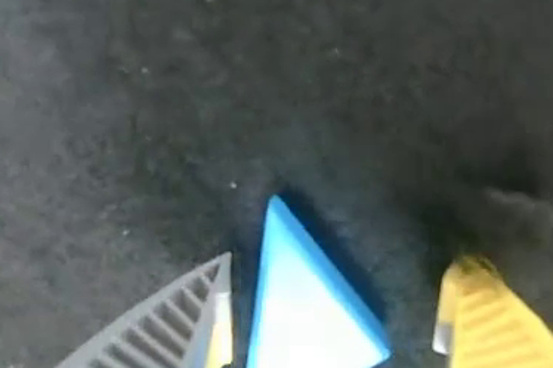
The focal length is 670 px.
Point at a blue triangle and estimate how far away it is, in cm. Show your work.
Pixel: (305, 321)
Endpoints: (255, 318), (385, 335)
Size in the image = sqrt((385 - 255)**2 + (335 - 318)**2) = 131 px
Physical size ~ 2.3 cm
Depth = focal length * physical size / size in the image = 670 * 2.3 / 131 = 11.8 cm
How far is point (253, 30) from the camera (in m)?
0.096
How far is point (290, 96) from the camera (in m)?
0.099
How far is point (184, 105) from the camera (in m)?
0.101
